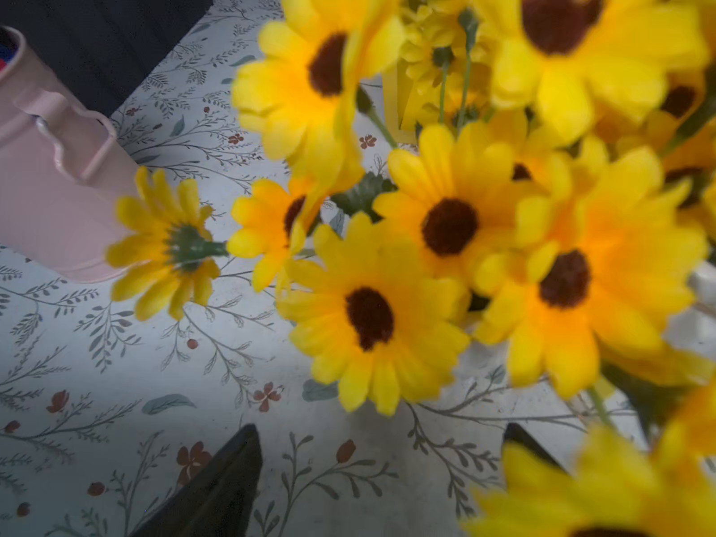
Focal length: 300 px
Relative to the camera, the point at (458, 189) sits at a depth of 9.0 centimeters.
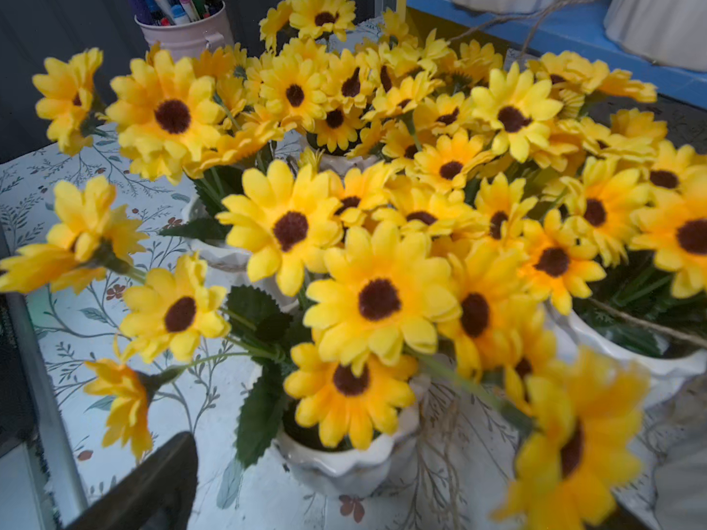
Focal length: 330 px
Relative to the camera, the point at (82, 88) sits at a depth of 13.4 centimeters.
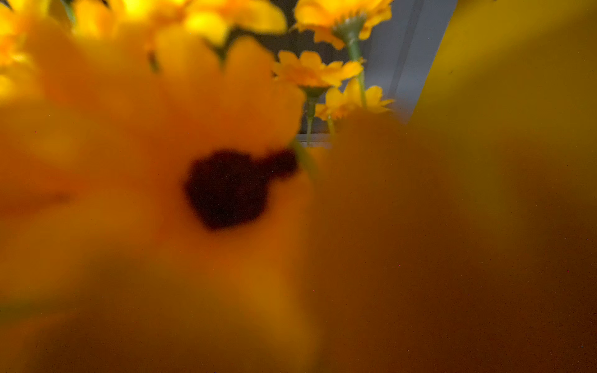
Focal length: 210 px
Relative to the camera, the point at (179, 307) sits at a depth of 6.4 centimeters.
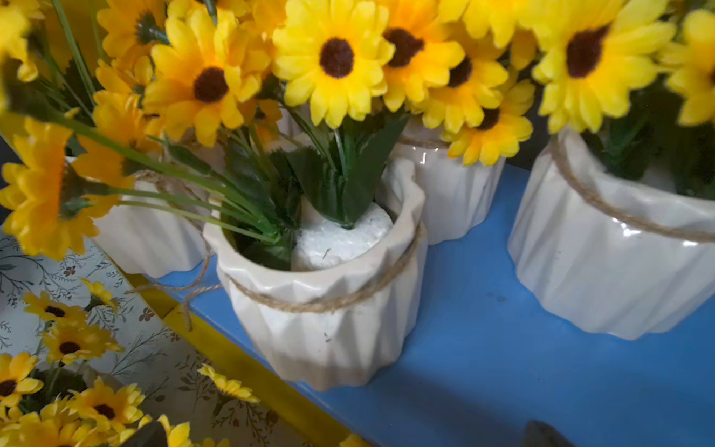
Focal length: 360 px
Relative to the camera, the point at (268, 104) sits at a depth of 13.0 centimeters.
